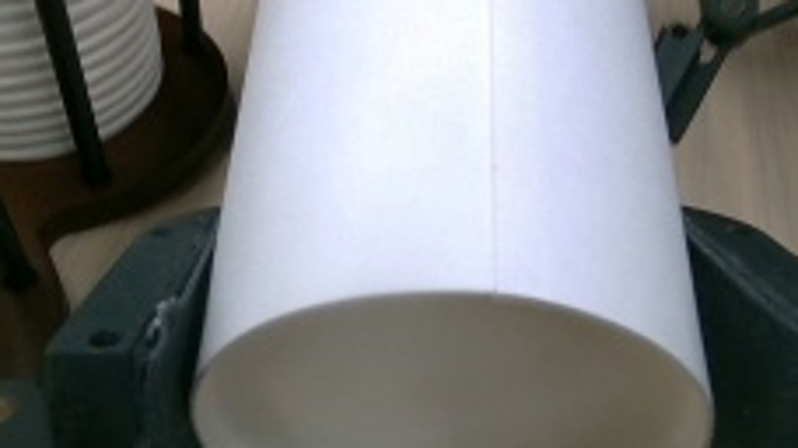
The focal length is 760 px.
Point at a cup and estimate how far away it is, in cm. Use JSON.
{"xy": [453, 197], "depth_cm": 6.6}
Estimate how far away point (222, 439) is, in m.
0.080
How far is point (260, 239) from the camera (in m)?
0.072
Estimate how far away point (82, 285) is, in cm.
20.2
